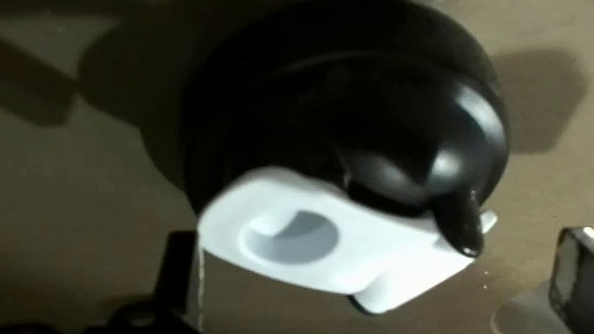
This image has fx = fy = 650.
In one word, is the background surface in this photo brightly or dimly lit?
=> Dimly
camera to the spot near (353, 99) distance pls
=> Estimated at 0.156 meters.
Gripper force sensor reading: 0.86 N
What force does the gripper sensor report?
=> The gripper sensor reports a force of 0.86 N.
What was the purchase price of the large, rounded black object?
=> The purchase price of the black object cannot be determined from the photo.
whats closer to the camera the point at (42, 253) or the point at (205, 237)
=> The point at (205, 237).
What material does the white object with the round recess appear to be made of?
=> The white object appears to be made of plastic.
